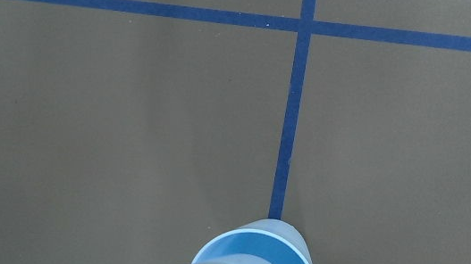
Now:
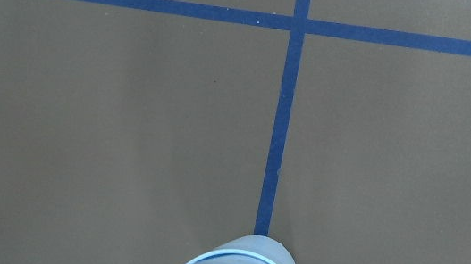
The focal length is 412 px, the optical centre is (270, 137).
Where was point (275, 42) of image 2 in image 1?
[284, 43]
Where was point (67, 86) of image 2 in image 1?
[97, 88]
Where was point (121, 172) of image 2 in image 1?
[148, 164]
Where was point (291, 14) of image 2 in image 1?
[298, 17]
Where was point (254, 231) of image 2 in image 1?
[268, 215]
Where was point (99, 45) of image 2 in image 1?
[124, 50]
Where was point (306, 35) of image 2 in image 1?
[312, 35]
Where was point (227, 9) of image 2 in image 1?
[239, 13]
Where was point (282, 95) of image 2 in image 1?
[292, 91]
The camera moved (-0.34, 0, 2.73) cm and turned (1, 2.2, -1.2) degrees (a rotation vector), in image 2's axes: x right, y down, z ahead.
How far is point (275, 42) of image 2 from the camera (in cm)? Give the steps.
In image 1: (284, 43)
Lens distortion: small
Without the rotation = (284, 43) rotated by (-1, -2.2, 1.2) degrees = (270, 51)
Parallax in y = 51 - 42 = 9 px, too small to triangulate
Depth ≈ 28.6 cm
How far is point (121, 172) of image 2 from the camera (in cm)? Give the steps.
In image 1: (148, 164)
Lens distortion: small
Without the rotation = (148, 164) rotated by (-1, -2.2, 1.2) degrees = (130, 169)
Parallax in x = 130 - 121 = 9 px, too small to triangulate
Depth ≈ 29.7 cm
